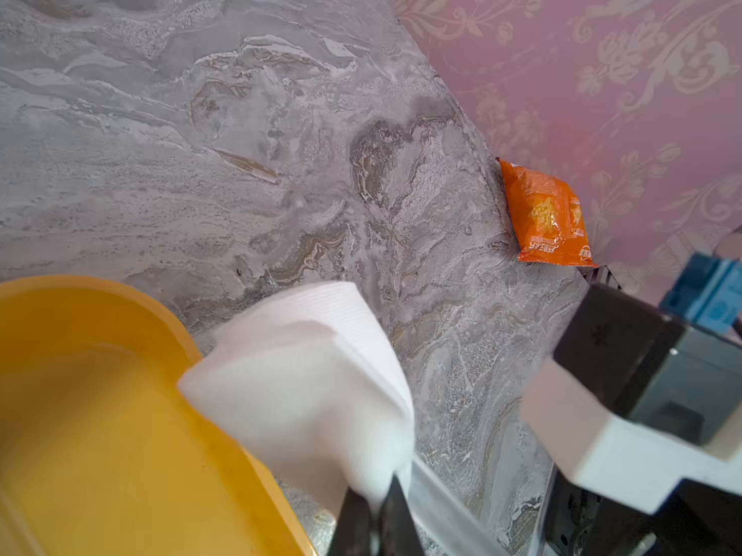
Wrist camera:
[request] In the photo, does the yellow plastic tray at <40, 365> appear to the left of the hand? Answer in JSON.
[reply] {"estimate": true}
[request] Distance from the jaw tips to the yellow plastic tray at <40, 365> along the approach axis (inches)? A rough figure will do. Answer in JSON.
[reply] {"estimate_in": 3}
